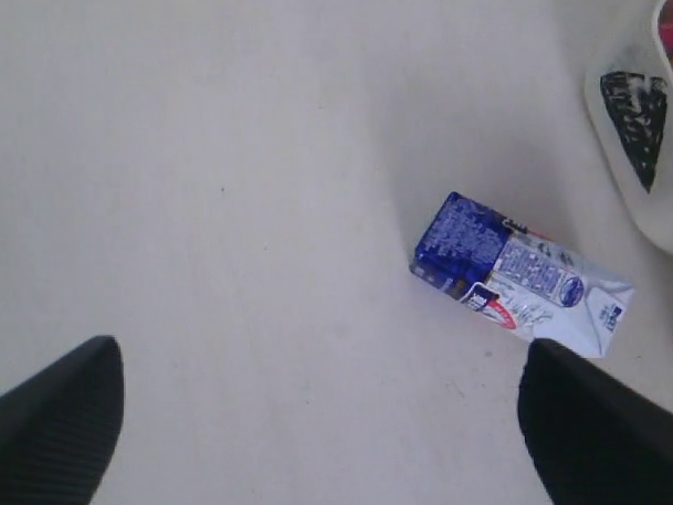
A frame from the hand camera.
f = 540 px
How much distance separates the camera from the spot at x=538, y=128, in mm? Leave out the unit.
343
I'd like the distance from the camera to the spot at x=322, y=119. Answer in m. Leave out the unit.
0.348
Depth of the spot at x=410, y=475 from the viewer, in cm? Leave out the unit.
29.6
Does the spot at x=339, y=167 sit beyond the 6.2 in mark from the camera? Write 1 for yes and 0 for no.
1
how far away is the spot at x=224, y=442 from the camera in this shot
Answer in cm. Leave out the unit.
30.5
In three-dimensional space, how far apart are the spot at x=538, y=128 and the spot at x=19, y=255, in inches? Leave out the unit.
13.0
